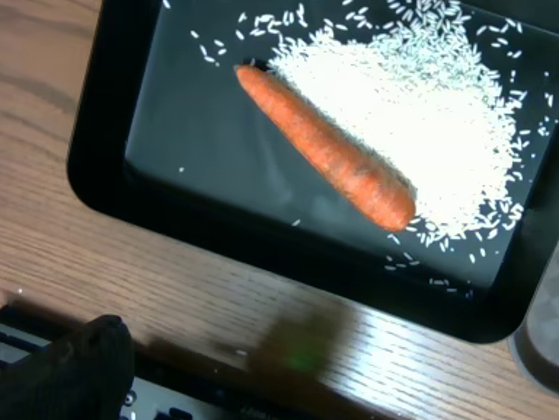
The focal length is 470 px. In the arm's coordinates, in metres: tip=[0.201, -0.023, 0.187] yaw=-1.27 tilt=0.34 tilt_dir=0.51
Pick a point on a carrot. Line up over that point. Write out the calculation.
Carrot: pixel (366, 183)
Where the gripper would land: (372, 194)
Gap right in the image ≈ -0.003 m
Gap up in the image ≈ 0.006 m
Image right, in the arm's axes = (cos(yaw), sin(yaw)) = (cos(-1.27), sin(-1.27)) = (0.296, -0.955)
Image up, in the arm's axes = (-sin(yaw), cos(yaw)) = (0.955, 0.296)
Move = gap right · image right + gap up · image up = -0.003 · (0.296, -0.955) + 0.006 · (0.955, 0.296) = (0.005, 0.005) m
Goal = tip + move = (0.201, -0.023) + (0.005, 0.005) = (0.206, -0.018) m
Length of the move = √(0.005² + 0.005²) = 0.007 m
Lined up to begin with (within 0.02 m)? 0.007 < 0.02, so yes
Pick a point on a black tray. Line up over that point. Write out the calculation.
Black tray: pixel (191, 204)
Where the gripper would land: (372, 194)
Gap right in the image ≈ -0.117 m
Gap up in the image ≈ -0.015 m
Image right, in the arm's axes = (cos(yaw), sin(yaw)) = (cos(-1.27), sin(-1.27)) = (0.296, -0.955)
Image up, in the arm's axes = (-sin(yaw), cos(yaw)) = (0.955, 0.296)
Move = gap right · image right + gap up · image up = -0.117 · (0.296, -0.955) + (-0.015) · (0.955, 0.296) = (-0.049, 0.107) m
Goal = tip + move = (0.201, -0.023) + (-0.049, 0.107) = (0.152, 0.084) m
Length of the move = √((-0.049)² + 0.107²) = 0.118 m
Lined up to begin with (within 0.02 m)? 0.118 ≥ 0.02, so no
